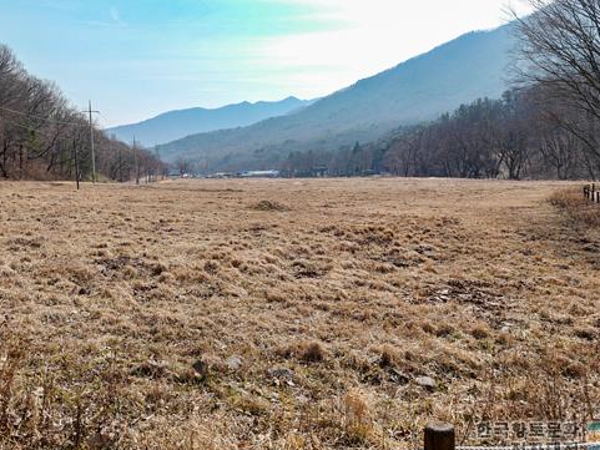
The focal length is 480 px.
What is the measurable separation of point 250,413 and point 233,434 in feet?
2.34

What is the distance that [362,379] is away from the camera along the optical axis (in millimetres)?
6051

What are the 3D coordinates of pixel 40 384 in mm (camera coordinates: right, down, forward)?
(-2716, 1671, 4911)

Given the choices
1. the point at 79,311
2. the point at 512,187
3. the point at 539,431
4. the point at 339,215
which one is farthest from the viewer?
the point at 512,187

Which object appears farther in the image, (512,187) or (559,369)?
(512,187)

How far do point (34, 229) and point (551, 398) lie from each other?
642 inches

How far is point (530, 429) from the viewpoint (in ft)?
13.0

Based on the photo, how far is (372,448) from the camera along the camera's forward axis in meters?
3.86

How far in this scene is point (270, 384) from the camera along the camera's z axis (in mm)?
5654

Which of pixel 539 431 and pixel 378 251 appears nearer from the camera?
pixel 539 431

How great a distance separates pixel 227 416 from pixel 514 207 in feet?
99.7

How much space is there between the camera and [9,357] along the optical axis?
5573 millimetres

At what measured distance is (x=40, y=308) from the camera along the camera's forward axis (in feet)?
25.6

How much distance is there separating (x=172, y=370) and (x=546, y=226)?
20370 millimetres

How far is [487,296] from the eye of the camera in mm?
10361

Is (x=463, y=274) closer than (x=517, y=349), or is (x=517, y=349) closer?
(x=517, y=349)

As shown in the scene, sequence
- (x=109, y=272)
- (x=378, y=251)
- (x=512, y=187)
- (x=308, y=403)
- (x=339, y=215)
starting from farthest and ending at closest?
1. (x=512, y=187)
2. (x=339, y=215)
3. (x=378, y=251)
4. (x=109, y=272)
5. (x=308, y=403)

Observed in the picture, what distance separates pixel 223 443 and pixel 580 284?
410 inches

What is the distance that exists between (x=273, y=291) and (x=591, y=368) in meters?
5.72

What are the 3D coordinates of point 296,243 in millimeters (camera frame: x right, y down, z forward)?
(-130, 620, 15774)

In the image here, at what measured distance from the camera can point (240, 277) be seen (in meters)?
11.0

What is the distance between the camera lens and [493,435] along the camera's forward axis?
13.1ft

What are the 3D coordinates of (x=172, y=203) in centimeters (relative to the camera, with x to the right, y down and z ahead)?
(-846, -141, 3141)
